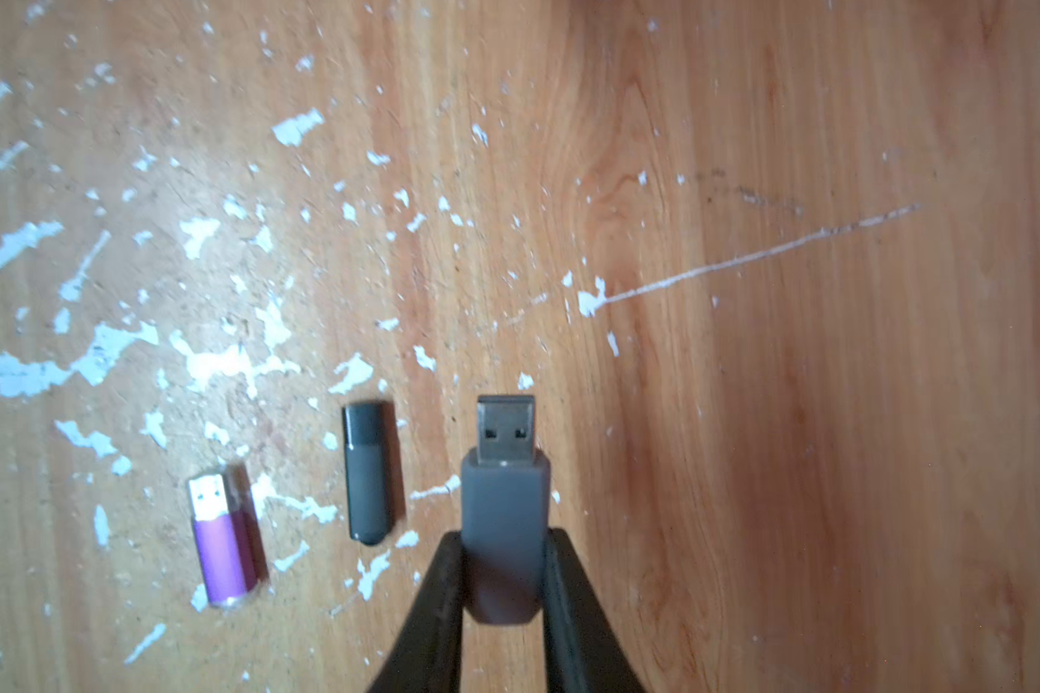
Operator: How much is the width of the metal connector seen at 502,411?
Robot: 1.2 cm.
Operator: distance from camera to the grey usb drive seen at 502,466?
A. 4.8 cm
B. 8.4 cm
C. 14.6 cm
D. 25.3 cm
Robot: B. 8.4 cm
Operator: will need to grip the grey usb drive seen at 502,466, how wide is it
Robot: 1.8 cm.
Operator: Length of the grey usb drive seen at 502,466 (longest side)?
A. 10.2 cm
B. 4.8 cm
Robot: B. 4.8 cm
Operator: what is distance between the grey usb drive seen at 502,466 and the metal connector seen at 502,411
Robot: 1.1 cm.
